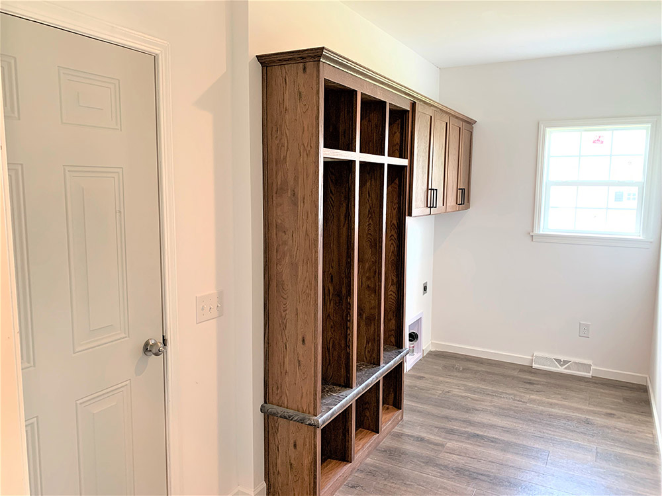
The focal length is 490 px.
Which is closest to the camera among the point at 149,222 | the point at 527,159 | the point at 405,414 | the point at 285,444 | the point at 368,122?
the point at 149,222

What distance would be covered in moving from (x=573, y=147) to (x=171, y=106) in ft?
11.6

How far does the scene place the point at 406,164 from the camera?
10.1ft

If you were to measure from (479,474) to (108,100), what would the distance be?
8.62ft

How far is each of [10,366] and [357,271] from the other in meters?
2.18

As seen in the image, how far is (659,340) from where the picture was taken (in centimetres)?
326

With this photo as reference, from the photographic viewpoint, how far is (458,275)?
470 cm

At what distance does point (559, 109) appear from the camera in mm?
4129

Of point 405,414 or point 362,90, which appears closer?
point 362,90

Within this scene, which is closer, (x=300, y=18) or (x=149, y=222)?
(x=149, y=222)

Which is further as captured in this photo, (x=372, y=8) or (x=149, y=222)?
(x=372, y=8)

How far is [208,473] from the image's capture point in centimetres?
225

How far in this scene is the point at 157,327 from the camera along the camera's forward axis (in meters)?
1.96

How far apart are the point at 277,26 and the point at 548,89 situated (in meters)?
2.80

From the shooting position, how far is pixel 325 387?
8.65 feet

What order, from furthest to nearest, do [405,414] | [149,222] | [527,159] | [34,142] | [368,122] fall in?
[527,159] → [405,414] → [368,122] → [149,222] → [34,142]

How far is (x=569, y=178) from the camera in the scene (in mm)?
4219

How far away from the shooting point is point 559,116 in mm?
4129

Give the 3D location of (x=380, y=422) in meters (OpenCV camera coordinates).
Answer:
(0.32, 1.11, 3.07)

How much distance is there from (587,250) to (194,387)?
347 cm

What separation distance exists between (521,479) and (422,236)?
7.38ft

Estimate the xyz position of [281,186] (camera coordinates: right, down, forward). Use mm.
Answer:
(-234, -287, 2275)

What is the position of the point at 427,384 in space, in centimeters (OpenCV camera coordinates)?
(79, 112, 399)
